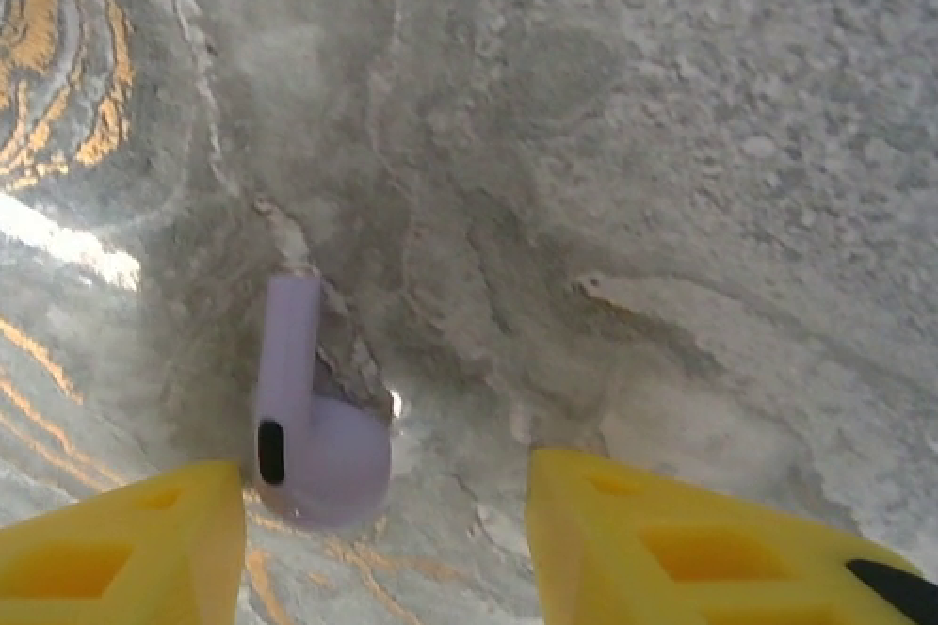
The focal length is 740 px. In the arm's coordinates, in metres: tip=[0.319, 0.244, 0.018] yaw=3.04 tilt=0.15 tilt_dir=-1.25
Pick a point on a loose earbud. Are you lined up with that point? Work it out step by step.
Loose earbud: at (306, 426)
Going straight down, the gripper lands at: (383, 488)
Offset right in the image ~ -0.009 m
Offset up in the image ~ 0.010 m
Image right, in the arm's axes = (cos(yaw), sin(yaw)) = (cos(3.04), sin(3.04)) = (-0.995, 0.101)
Image up, in the arm's axes = (-sin(yaw), cos(yaw)) = (-0.101, -0.995)
Move = offset right * image right + offset up * image up = -0.009 * (-0.995, 0.101) + 0.010 * (-0.101, -0.995) = (0.008, -0.011) m
Target = tip + move = (0.319, 0.244) + (0.008, -0.011) = (0.327, 0.233) m
Distance to move = sqrt(0.008**2 + (-0.011)**2) = 0.014 m
Lined up (within 0.02 m)? 0.014 < 0.02, so yes
